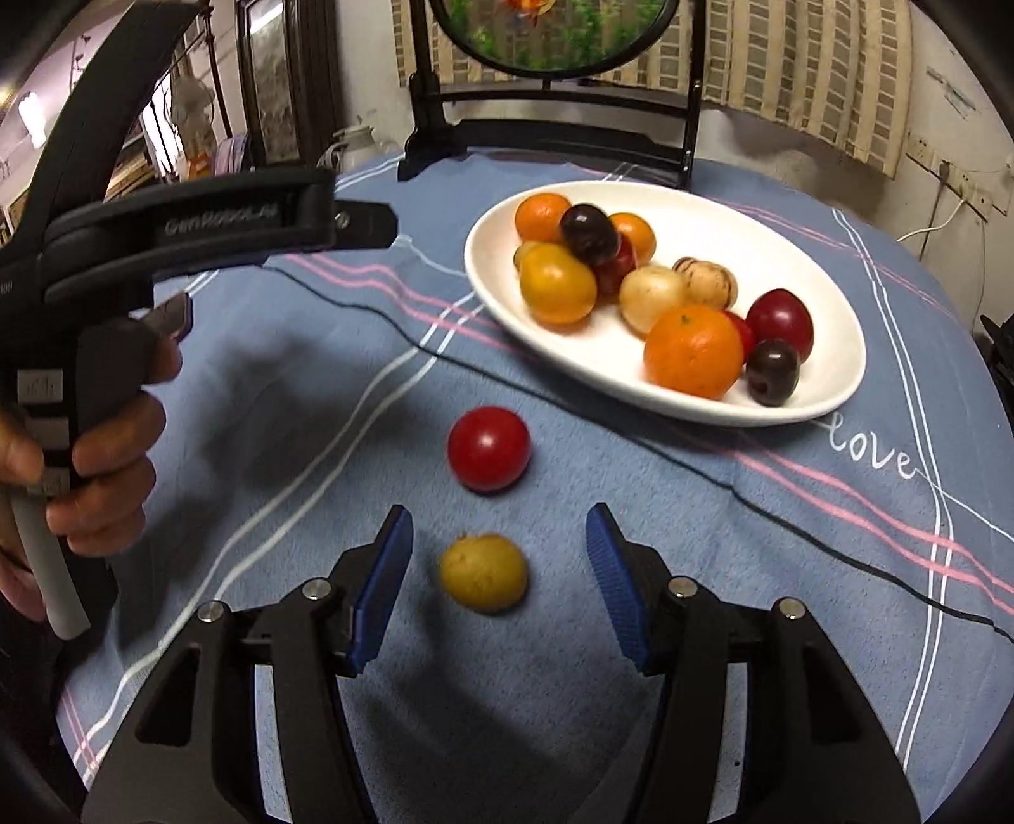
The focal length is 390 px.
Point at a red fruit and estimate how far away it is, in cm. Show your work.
Pixel: (487, 442)
Endpoints: (489, 406), (489, 492)
Size in pixels = 492 - 406 = 86 px
Real size ≈ 3.1 cm
Depth = focal length × real size / size in pixels = 390 × 3.1 / 86 = 14.1 cm
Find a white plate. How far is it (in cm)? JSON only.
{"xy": [603, 350], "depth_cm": 18.6}
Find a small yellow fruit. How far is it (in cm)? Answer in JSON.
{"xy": [483, 570], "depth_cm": 10.9}
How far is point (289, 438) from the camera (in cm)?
17.2
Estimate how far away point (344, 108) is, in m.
1.130
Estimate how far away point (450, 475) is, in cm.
15.7
